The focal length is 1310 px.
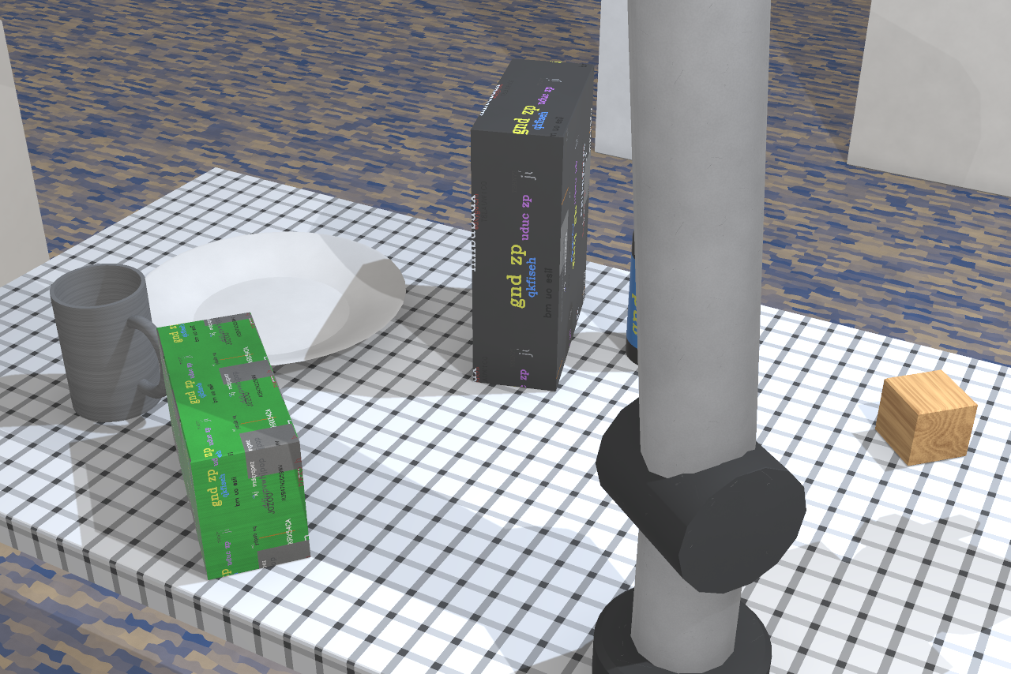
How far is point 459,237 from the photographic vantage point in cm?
123.8

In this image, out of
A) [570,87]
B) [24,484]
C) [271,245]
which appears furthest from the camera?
[271,245]

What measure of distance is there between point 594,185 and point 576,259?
6.404 ft

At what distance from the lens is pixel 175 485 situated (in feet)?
2.994

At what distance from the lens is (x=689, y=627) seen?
0.699 m

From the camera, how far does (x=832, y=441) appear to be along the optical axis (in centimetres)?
96.1

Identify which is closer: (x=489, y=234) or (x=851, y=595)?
(x=851, y=595)

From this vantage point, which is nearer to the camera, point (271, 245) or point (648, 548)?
point (648, 548)

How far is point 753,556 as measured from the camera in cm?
66.7

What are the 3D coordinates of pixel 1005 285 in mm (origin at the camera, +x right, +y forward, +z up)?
(990, 2588, 102)

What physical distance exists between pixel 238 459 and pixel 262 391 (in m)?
0.067

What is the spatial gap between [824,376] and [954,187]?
6.962ft

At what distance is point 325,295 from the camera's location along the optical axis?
3.721ft

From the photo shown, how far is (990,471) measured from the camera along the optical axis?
931 mm

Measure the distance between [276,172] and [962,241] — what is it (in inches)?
60.21

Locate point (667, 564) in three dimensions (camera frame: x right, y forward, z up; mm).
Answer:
(84, 682, -119)

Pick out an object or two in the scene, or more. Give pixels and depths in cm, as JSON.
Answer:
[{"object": "box", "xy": [530, 221], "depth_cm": 94.3}, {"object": "mug", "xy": [108, 342], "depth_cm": 94.3}]

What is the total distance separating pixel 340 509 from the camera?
0.891 meters
